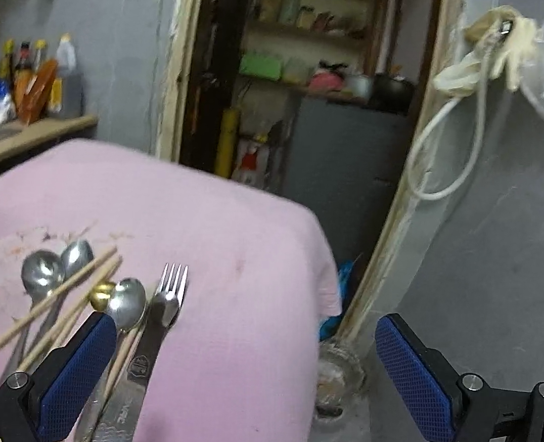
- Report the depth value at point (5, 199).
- Roughly 301 millimeters from the viewpoint.
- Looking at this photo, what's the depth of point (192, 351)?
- That's 203 millimeters.
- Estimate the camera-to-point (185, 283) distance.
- About 263 millimeters from the camera.
